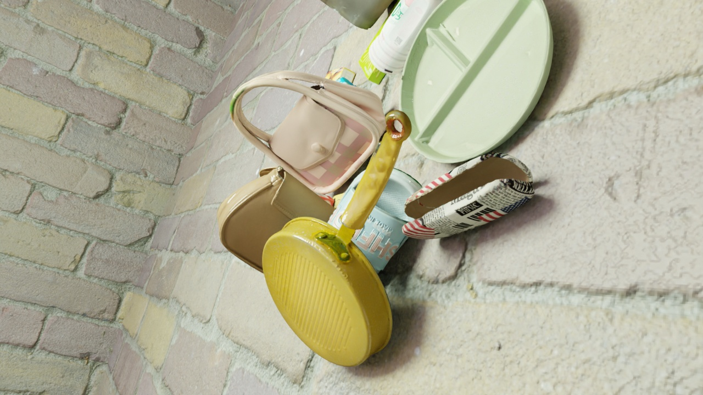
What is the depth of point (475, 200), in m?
0.500
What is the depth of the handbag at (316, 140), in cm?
81.6
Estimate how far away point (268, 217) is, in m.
0.721
